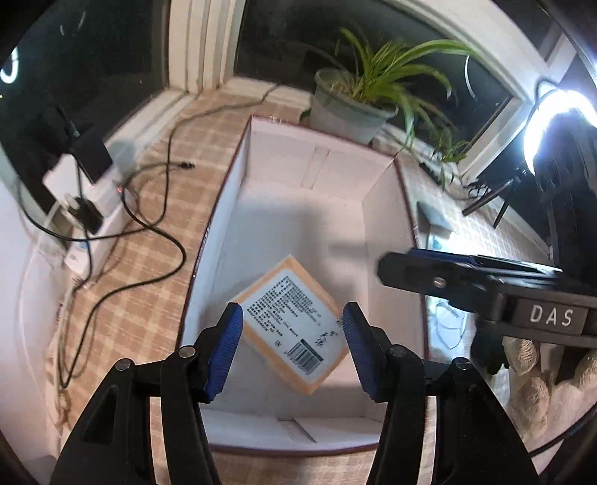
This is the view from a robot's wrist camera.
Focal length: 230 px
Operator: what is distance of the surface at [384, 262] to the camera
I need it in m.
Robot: 0.117 m
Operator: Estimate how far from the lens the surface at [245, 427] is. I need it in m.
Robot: 0.144 m
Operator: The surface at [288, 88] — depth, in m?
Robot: 0.437 m
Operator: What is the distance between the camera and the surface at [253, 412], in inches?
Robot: 7.2 in
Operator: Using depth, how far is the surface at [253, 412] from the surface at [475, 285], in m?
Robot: 0.218 m
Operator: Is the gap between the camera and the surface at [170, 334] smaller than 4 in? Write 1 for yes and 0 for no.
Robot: 0
